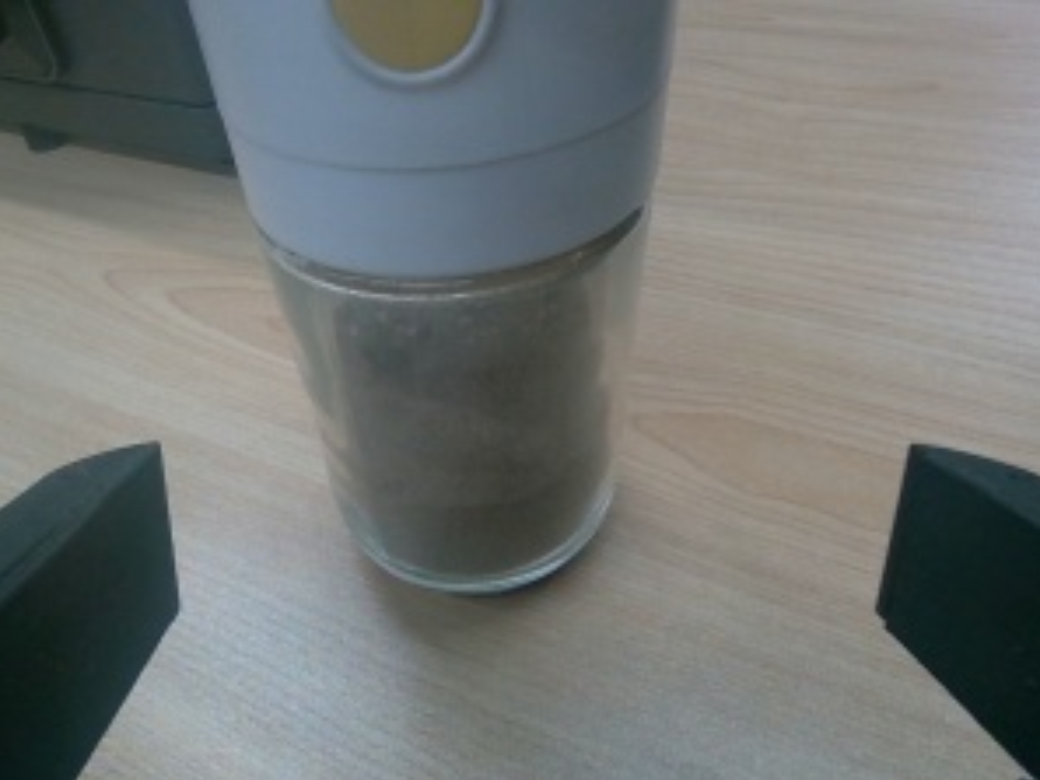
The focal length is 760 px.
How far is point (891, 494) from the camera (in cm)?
14.9
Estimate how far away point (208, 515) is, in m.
0.160
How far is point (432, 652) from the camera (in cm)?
13.4
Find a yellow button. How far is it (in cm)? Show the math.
Position in the image: (414, 40)
Edge pixels: (348, 36), (470, 36)
Apparent span = 470 - 348 = 122 px
Real span: about 1.1 cm
Depth = focal length * real span / apparent span = 760 * 1.1 / 122 = 6.9 cm
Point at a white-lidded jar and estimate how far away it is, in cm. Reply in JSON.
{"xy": [446, 120], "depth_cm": 7.1}
